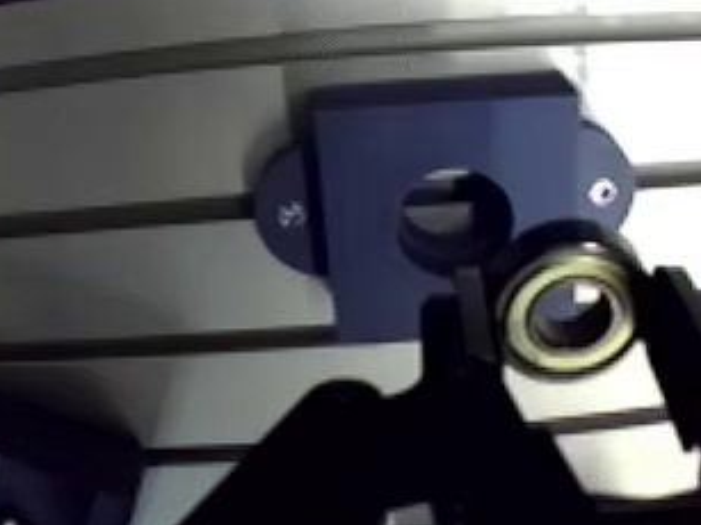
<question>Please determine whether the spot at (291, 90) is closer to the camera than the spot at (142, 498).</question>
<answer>Yes.</answer>
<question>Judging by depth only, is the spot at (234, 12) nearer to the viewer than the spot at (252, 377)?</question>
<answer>Yes.</answer>
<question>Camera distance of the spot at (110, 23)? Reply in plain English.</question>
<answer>The distance between the lens and the spot at (110, 23) is 24.9 cm.</answer>
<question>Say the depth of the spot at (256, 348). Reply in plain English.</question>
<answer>The distance from the camera to the spot at (256, 348) is 30.5 cm.</answer>
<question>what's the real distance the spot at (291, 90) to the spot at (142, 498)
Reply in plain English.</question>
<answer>The spot at (291, 90) and the spot at (142, 498) sit about 17.8 cm from each other.</answer>
